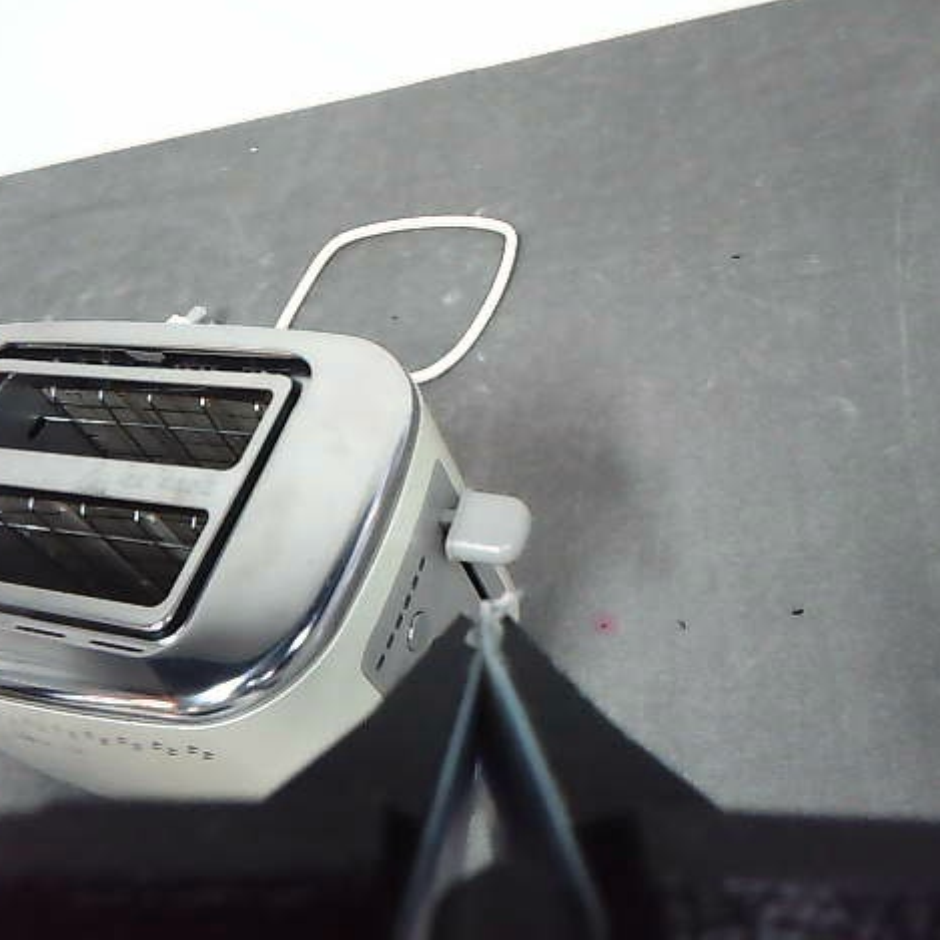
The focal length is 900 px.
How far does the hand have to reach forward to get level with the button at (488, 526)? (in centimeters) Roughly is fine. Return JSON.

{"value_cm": 18}

